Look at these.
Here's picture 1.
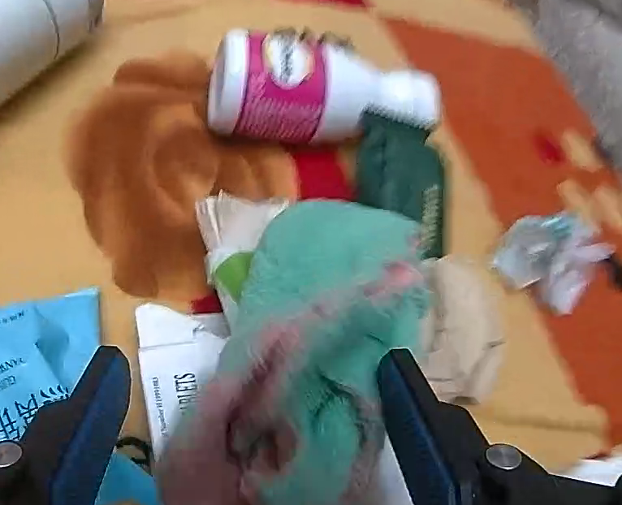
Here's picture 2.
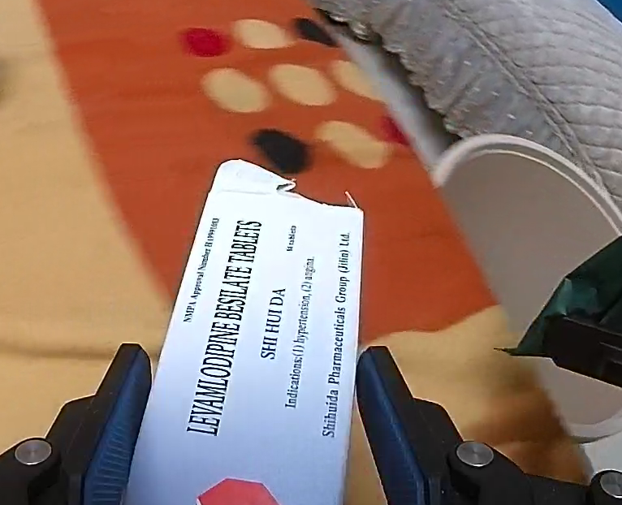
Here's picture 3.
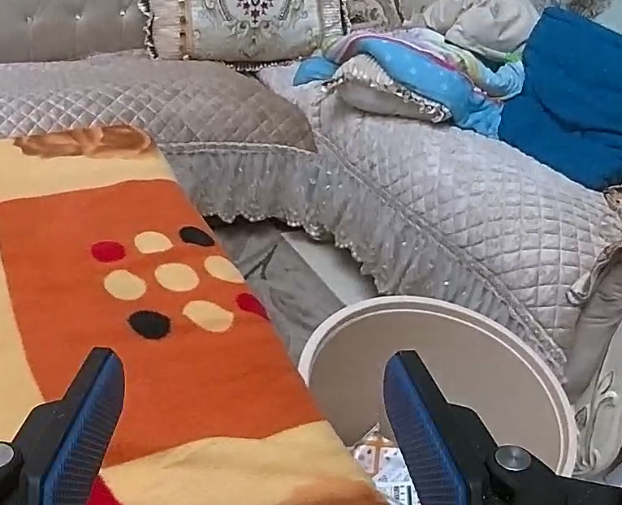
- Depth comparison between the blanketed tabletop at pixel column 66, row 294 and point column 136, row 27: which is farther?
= point column 136, row 27
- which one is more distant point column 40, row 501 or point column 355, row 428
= point column 355, row 428
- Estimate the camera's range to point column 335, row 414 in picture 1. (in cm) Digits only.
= 10.1
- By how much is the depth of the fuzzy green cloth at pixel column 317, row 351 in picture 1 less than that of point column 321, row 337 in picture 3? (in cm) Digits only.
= 33.1
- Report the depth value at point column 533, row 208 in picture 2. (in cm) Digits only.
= 46.5
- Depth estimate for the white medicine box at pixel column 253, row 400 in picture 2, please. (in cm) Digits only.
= 10.2
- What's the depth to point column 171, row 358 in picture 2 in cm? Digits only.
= 10.4
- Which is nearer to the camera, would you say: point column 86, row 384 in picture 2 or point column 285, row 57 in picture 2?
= point column 86, row 384 in picture 2
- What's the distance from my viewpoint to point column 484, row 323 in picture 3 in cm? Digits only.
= 49.6
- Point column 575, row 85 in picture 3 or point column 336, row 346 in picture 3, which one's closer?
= point column 336, row 346 in picture 3
